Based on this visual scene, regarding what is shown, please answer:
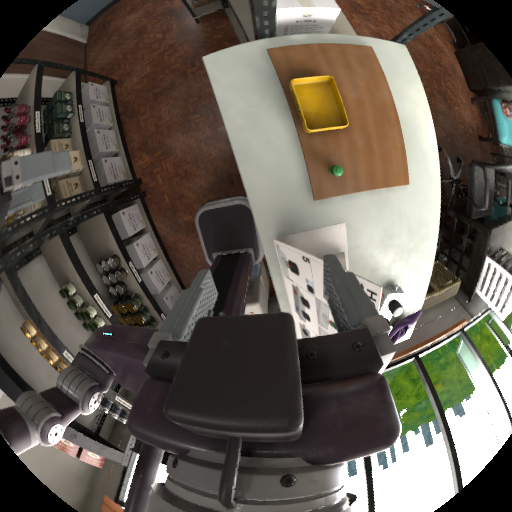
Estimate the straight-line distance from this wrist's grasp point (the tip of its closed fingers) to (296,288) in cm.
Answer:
33.4

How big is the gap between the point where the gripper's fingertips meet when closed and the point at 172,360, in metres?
0.106

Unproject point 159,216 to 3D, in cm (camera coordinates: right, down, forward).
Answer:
(-78.4, -32.1, 136.6)

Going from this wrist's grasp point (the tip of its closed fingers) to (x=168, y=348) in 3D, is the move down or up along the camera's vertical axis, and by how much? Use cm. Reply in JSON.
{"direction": "down", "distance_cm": 2.4}

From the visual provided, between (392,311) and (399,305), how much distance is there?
30 millimetres

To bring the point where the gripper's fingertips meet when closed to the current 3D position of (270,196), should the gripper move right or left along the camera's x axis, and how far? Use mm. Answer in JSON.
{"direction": "right", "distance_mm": 25}

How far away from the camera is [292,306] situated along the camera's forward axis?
551mm

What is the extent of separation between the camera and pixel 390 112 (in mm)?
283

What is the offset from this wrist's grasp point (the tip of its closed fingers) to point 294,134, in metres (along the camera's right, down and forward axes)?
(0.077, -0.290, 0.198)

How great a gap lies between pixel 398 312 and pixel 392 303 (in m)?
0.037

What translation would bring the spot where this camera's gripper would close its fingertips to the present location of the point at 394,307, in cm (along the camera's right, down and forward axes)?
(42.5, 14.4, 30.5)

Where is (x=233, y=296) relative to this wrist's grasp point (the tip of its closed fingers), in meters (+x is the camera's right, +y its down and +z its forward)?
(-0.104, 0.153, 0.615)

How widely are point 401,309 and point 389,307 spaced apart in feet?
0.142

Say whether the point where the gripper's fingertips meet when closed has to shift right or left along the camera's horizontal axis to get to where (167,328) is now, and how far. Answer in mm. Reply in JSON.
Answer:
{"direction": "left", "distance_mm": 61}

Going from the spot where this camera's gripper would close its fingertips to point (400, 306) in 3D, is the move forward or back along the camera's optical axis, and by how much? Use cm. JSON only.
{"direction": "forward", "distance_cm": 29.3}

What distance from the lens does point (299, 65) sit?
262mm

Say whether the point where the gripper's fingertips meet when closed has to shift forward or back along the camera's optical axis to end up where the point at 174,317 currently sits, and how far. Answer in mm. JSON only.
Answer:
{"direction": "back", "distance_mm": 53}

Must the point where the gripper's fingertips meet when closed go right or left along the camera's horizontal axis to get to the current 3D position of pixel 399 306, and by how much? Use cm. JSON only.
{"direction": "right", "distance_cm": 43.8}

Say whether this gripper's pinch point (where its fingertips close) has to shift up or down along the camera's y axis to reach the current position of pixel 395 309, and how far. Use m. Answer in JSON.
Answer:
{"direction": "down", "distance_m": 0.149}

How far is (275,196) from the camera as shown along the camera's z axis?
0.426m
